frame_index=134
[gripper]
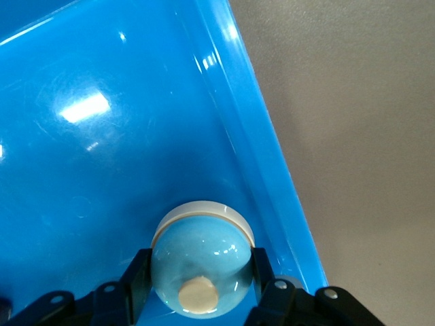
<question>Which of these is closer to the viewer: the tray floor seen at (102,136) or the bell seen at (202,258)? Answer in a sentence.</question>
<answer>The closer one is the bell.</answer>
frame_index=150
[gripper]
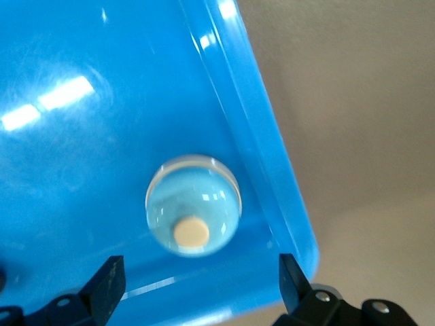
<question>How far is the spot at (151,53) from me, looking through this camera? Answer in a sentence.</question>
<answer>I'd say 15.1 cm.</answer>
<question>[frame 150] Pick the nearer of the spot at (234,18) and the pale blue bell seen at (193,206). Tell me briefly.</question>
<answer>The spot at (234,18), by the look of it.</answer>
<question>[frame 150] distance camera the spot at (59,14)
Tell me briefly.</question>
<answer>Depth: 14.4 cm.</answer>
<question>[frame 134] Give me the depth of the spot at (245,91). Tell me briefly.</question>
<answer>Somewhere near 12.6 cm.</answer>
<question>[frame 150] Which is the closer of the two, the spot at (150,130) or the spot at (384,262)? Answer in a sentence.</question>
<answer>The spot at (150,130) is closest.</answer>
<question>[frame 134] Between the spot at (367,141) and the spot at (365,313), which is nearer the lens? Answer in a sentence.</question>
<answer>The spot at (365,313) is closer.</answer>
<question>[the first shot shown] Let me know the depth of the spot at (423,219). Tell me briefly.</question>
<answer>About 17.9 cm.</answer>
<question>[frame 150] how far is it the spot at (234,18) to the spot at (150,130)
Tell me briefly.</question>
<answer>Somewhere around 8.3 cm.</answer>
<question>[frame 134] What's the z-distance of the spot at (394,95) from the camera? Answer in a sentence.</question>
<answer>The spot at (394,95) sits about 15.5 cm away.</answer>
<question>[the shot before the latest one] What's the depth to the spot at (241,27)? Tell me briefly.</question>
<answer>Somewhere near 14.6 cm.</answer>
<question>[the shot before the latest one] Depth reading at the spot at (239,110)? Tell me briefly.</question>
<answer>About 12.9 cm.</answer>
